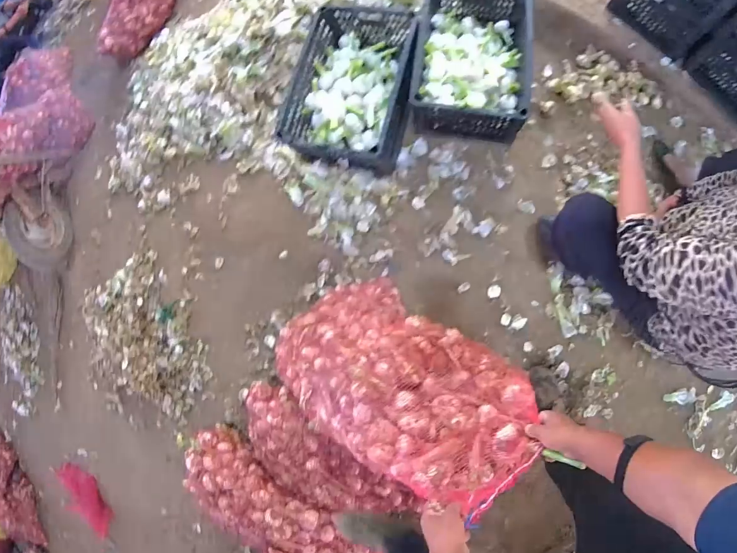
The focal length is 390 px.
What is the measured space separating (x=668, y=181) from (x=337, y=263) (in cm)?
110.7

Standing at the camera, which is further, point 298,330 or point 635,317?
point 298,330

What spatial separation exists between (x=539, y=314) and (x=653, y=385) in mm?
506

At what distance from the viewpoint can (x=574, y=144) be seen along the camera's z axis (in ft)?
3.427

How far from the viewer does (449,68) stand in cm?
92.9

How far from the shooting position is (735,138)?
32.32 inches

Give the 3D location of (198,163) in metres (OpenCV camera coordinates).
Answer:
(-0.614, -0.390, 1.251)

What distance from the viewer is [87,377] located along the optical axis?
1.303m

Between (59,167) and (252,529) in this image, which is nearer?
(252,529)

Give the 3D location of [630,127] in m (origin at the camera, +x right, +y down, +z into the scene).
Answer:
(0.485, -0.285, 0.575)

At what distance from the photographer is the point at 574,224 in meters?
0.685

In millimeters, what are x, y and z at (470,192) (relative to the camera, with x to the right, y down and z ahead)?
(291, -244, 1082)

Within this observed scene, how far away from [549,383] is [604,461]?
644 millimetres

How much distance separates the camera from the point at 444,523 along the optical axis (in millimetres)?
490

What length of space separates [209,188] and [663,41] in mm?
1609

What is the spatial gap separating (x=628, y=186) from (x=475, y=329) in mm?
625

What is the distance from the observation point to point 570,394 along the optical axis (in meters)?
1.035

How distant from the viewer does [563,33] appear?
97.7 centimetres

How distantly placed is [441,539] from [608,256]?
2.015ft

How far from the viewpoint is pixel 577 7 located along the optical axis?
0.902 meters

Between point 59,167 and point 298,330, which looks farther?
point 59,167
